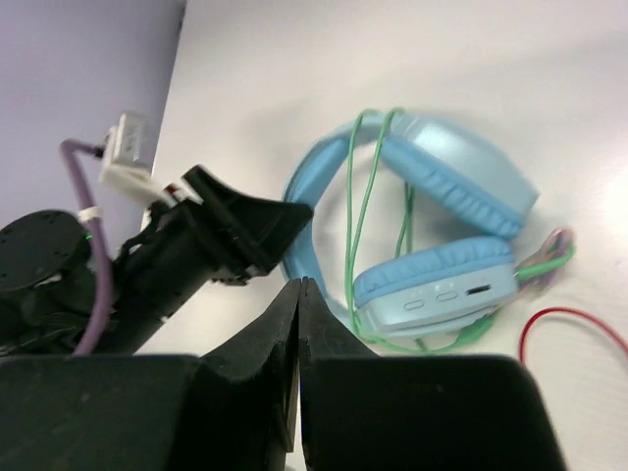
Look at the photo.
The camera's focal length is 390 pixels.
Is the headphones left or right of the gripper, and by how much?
right 79 mm
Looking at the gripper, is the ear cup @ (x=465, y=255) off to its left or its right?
right
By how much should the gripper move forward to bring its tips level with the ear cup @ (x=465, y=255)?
about 63 mm
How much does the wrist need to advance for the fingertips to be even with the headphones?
about 47 mm
